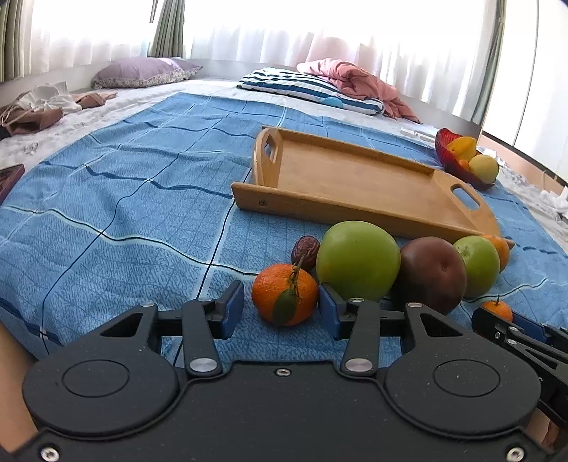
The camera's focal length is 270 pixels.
how far apart the dark red apple at column 432, row 276 and the green leaf at column 284, row 305
[inches]

About 4.1 in, straight-line.

Report the depth value at the dark red apple. [inches]

6.3 in from the camera.

How wide is the green leaf from the gripper's point of view (inches)?

Just about 0.5 in.

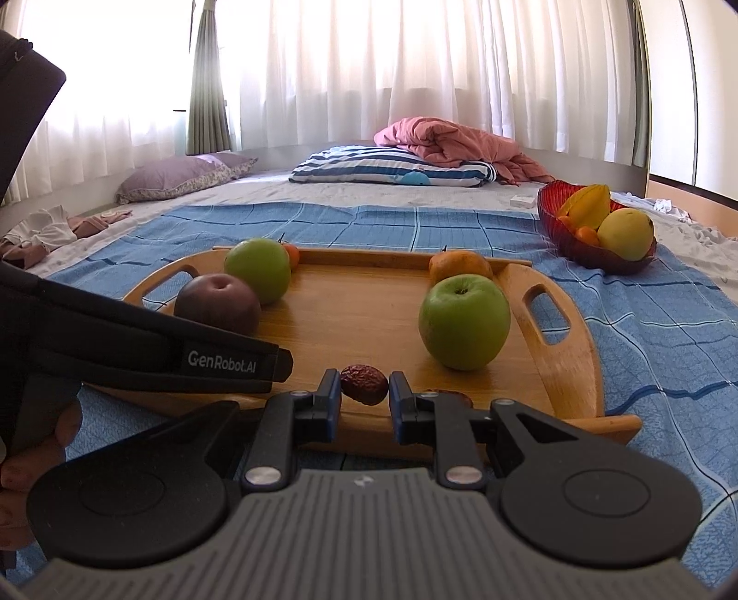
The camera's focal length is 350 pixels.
how far apart the green apple at column 465, row 311 and the red bowl at column 552, row 196
[inches]

About 16.9 in, straight-line.

Report the depth value at the green apple at column 465, row 311. [inches]

7.5 in from the camera.

How wide is the green apple at column 465, row 311 from the gripper's point of view (inches)?

Just about 2.3 in.

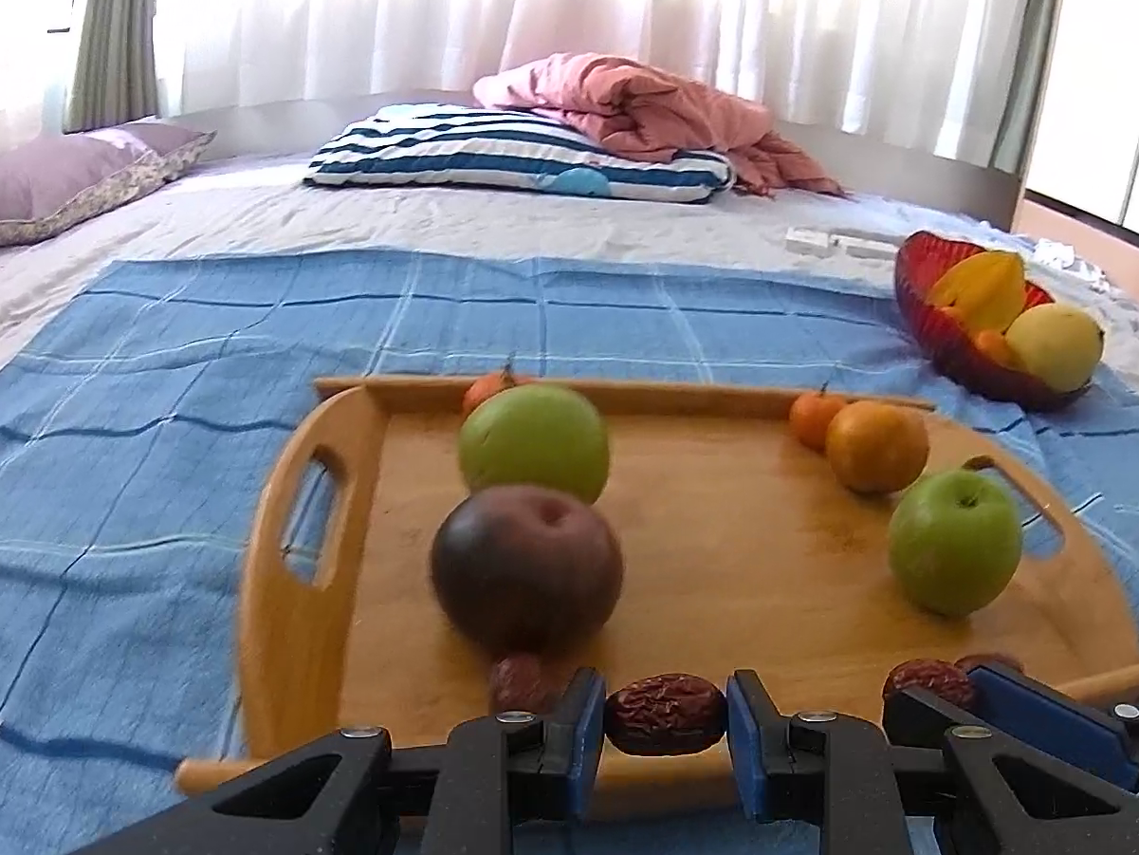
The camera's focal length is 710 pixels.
how far apart the dark red apple at column 528, row 568 and the wooden tray at column 755, row 564
[inches]

About 4.6 in, straight-line.

Report the depth value at the dark red apple at column 528, row 568. [inches]

8.5 in from the camera.

How wide is the dark red apple at column 528, row 568 from the gripper's point of view (inches)?

Just about 2.5 in.

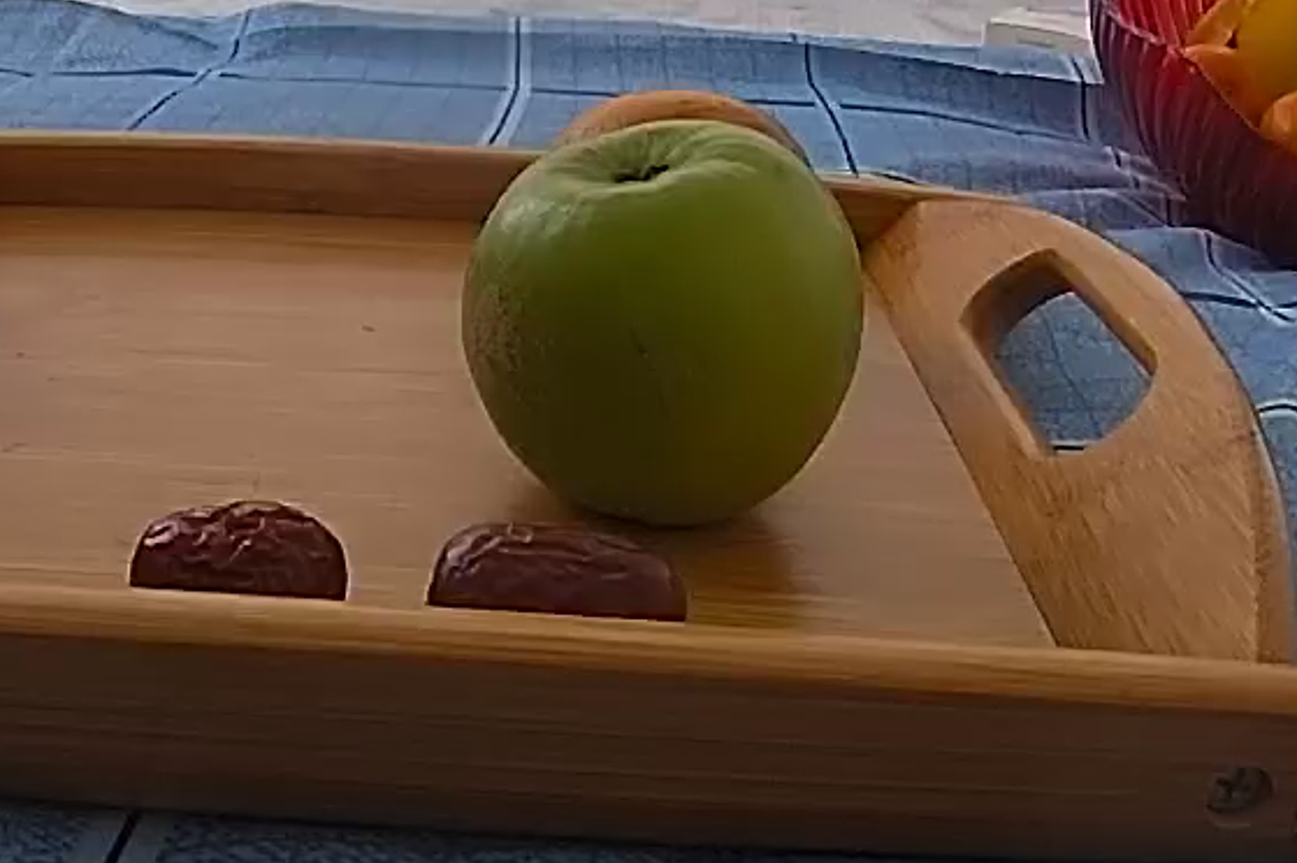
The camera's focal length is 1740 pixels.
Report the depth value at the green apple at column 664, row 295. [inches]

9.1 in from the camera.

